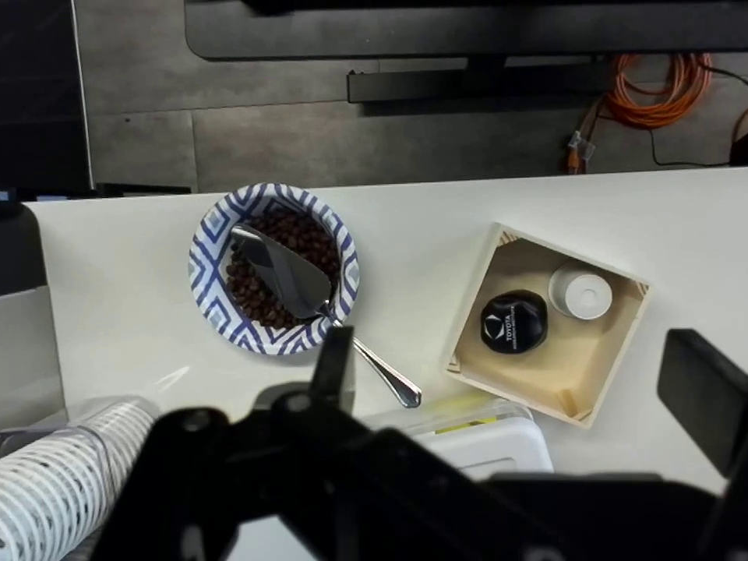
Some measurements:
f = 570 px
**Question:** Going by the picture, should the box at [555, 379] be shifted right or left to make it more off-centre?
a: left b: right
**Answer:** b

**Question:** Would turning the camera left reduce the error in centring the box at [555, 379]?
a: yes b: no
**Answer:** b

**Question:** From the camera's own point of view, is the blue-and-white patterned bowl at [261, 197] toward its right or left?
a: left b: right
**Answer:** a

